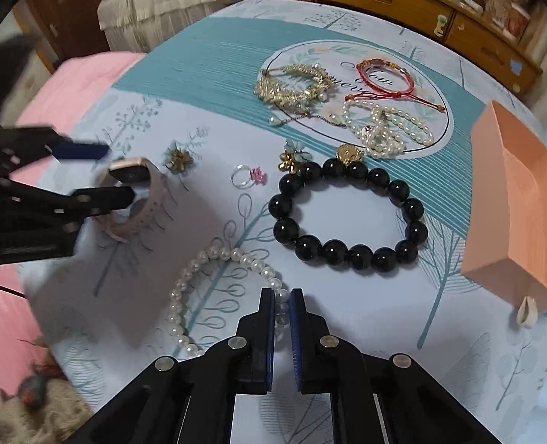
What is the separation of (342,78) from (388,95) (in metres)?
0.049

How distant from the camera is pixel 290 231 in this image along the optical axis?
13.2 centimetres

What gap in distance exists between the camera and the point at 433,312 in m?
0.116

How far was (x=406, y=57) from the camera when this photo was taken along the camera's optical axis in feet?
0.717

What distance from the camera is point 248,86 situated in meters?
0.201

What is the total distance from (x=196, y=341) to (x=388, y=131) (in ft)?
0.681

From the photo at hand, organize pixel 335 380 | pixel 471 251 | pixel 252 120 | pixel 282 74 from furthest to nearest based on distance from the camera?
pixel 282 74
pixel 252 120
pixel 471 251
pixel 335 380

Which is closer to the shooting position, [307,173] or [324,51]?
[307,173]

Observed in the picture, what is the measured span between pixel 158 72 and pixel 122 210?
0.208 meters

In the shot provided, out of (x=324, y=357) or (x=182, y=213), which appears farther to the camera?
(x=182, y=213)

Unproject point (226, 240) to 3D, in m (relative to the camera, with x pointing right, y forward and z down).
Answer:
(-0.030, 0.145, 0.012)

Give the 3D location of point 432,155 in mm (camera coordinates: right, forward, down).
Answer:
(132, 158, -59)

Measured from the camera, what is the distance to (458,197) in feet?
0.468

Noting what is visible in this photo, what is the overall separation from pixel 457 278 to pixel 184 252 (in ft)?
0.612

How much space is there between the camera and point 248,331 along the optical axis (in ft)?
0.285

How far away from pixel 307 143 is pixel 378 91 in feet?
0.348

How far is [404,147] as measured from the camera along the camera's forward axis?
159 millimetres

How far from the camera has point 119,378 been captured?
11.5 cm

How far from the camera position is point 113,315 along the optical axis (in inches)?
5.24

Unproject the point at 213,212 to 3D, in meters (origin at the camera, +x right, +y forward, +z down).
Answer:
(-0.040, 0.153, -0.006)

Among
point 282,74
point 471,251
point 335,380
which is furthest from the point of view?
point 282,74

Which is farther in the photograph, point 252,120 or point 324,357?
point 252,120

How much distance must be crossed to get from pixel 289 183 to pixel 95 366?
20.4 cm
